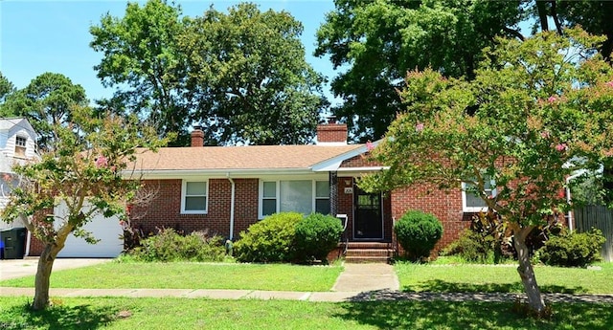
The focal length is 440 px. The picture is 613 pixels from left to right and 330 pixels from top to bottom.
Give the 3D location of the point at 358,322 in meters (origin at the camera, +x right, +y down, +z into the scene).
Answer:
(0.79, 2.39, 6.60)

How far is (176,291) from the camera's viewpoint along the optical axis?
9.16 metres

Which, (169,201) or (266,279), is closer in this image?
(266,279)

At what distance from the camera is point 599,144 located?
6.08 metres

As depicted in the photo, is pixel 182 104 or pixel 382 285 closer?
pixel 382 285

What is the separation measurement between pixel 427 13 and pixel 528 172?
16176mm

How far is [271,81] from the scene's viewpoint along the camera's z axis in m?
30.5

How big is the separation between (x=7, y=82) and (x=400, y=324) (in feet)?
185

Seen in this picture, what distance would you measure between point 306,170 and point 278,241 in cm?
305

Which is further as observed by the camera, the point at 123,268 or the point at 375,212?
the point at 375,212

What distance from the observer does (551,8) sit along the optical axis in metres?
21.8

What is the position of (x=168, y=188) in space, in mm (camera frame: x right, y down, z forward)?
(-5303, 918, 16719)

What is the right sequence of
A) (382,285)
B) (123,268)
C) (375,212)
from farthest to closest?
(375,212) → (123,268) → (382,285)

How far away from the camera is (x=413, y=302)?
315 inches

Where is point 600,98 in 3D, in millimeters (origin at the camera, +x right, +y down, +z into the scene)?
(4105, -938, 6102)

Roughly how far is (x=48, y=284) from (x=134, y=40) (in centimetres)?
2841

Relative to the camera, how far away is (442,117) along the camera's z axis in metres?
7.03

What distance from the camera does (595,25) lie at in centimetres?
2028

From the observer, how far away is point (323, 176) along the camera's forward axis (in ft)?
53.6

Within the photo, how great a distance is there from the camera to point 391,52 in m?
24.8

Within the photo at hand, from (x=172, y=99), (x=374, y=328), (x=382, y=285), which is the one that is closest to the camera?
(x=374, y=328)

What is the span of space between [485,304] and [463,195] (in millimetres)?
7155

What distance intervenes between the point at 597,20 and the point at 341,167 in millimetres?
14806
